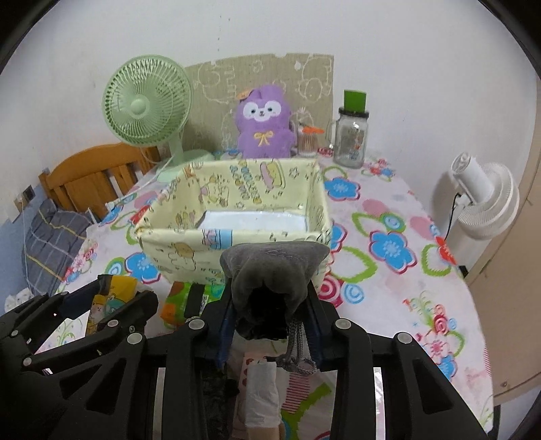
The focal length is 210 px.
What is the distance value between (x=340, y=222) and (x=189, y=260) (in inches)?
9.08

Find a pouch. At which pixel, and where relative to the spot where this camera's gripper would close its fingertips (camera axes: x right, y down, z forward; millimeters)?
(274, 271), offset (1, -19, -38)

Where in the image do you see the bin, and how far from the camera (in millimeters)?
(237, 203), 321 millimeters

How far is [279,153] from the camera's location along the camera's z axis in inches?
18.03

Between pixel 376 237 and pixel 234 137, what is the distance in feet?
1.58

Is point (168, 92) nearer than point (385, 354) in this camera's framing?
No

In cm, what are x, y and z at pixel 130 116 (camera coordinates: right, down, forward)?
(-28.6, -23.6, 30.9)

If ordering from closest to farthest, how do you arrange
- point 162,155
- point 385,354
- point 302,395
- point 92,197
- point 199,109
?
point 385,354, point 302,395, point 199,109, point 162,155, point 92,197

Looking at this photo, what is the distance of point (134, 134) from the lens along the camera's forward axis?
0.34m

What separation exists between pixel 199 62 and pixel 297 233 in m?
0.57

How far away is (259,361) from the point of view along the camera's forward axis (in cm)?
17.2

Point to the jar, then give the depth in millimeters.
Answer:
(350,135), 406 millimeters

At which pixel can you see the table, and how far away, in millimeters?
(389, 210), 333 millimeters

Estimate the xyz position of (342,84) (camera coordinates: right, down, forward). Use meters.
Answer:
(0.196, -0.394, 0.432)

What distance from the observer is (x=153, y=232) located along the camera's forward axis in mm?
177

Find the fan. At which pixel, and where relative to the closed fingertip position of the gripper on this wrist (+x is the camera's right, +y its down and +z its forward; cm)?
(145, 112), offset (-24.6, -27.5, 18.2)

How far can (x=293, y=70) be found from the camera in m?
0.42

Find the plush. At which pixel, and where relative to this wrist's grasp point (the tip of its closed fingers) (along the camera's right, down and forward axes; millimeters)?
(262, 127), offset (-16, -274, 304)

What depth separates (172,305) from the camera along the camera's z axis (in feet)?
0.66

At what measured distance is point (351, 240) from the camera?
28.7cm

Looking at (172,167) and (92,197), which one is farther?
(92,197)

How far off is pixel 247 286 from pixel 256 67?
56.5cm

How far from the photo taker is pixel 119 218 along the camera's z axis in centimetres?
37.7
